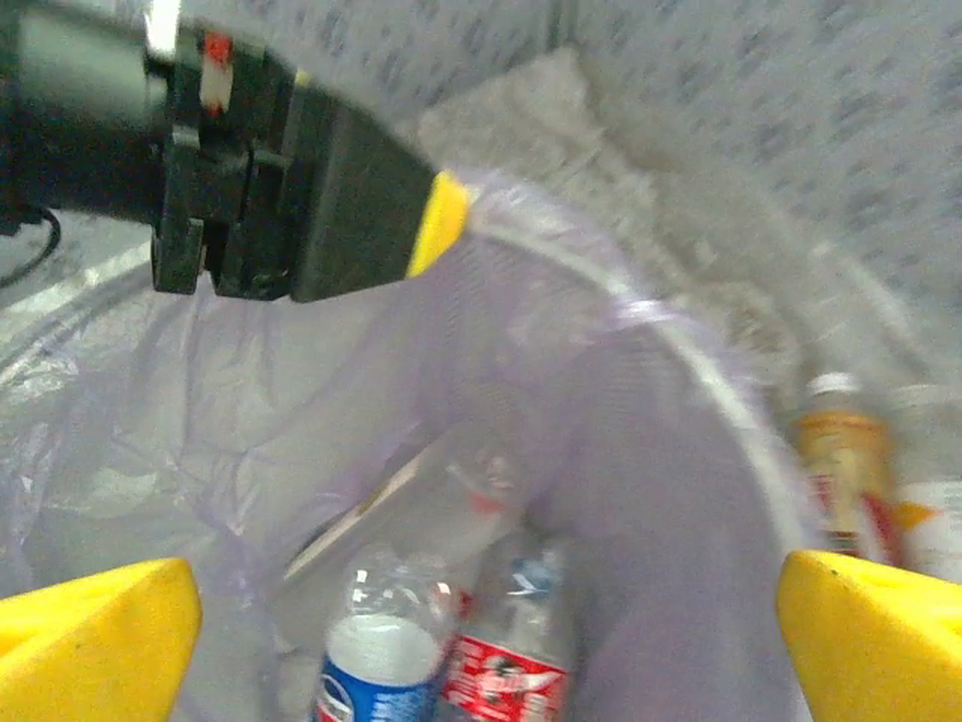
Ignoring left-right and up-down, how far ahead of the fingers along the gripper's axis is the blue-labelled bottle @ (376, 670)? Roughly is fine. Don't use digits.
one hundred eleven millimetres
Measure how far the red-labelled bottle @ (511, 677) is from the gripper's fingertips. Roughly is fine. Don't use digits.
two hundred twenty-nine millimetres
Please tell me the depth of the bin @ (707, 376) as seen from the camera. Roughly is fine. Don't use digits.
one hundred eighty-three millimetres
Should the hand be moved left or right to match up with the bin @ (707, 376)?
right
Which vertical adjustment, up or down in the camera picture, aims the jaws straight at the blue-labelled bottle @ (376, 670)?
down
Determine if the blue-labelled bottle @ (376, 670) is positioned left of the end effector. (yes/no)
yes
